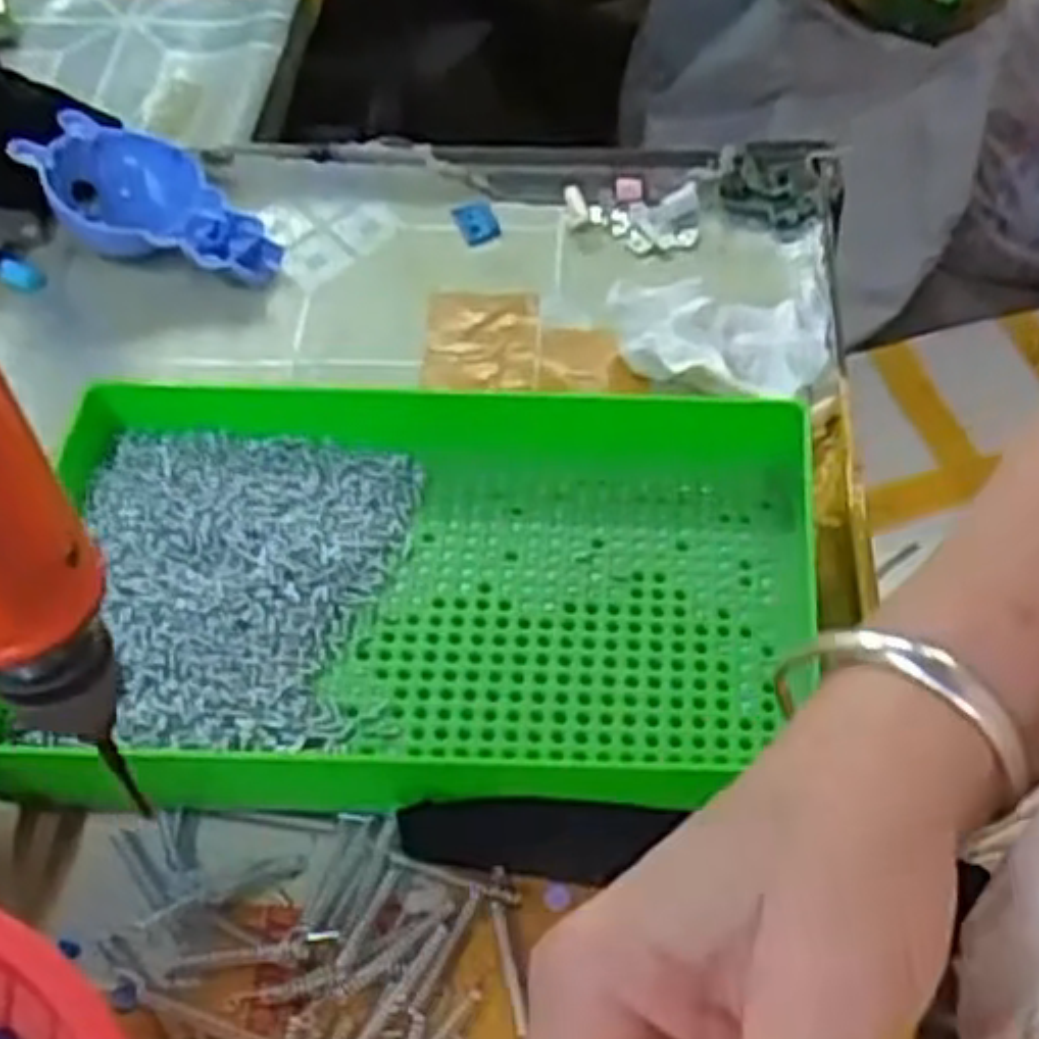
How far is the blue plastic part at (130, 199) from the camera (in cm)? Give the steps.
Edge pixels: (12, 156), (283, 249)
Real span ≈ 11.5 cm
Span in pixels = √((283 − 12)² + (249 − 156)²) = 287 px
Focal length ≈ 1340 px
Depth = focal length × real span ÷ span in pixels = 1340 × 11.5 ÷ 287 = 53.7 cm
